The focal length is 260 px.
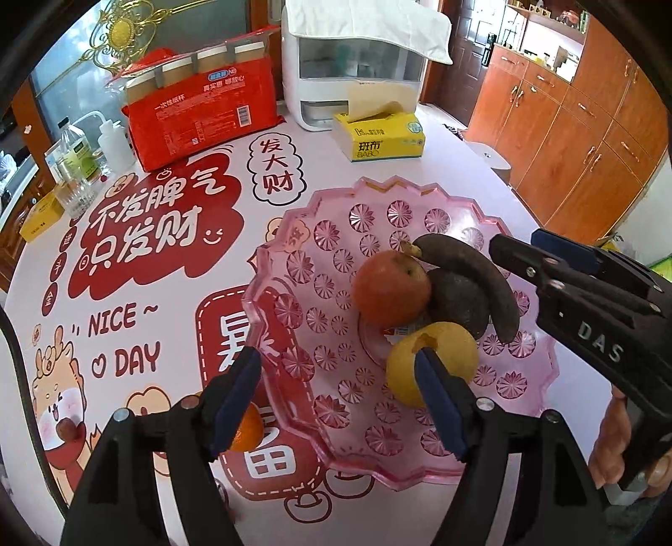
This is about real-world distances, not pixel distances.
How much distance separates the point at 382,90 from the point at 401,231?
25.7 centimetres

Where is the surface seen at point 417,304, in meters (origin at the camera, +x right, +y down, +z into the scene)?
(0.067, 0.016, 0.200)

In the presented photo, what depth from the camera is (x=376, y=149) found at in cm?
36.1

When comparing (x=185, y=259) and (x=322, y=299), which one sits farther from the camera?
(x=185, y=259)

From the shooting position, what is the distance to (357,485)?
0.554ft

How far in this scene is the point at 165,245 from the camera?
284 millimetres

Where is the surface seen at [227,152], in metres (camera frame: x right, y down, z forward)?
(-0.191, -0.238, 0.391)

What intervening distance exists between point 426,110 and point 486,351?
2943 mm

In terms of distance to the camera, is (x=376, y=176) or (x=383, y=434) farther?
(x=376, y=176)

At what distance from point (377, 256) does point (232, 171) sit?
29.0cm

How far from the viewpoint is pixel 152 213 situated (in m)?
0.314

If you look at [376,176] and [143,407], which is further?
[376,176]

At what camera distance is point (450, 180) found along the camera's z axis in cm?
37.1

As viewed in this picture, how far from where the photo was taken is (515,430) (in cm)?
5.9

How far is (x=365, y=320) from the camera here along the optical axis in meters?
0.243

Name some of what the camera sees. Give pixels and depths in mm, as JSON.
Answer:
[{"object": "tangerine", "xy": [248, 431], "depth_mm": 159}, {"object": "dark fruit", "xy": [458, 300], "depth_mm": 203}, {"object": "pink tray", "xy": [513, 400], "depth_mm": 158}, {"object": "pear", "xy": [455, 350], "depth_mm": 160}, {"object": "table", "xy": [454, 168], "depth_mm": 393}]

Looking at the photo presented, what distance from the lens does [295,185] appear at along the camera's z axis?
34.2 cm

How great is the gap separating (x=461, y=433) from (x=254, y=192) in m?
0.356
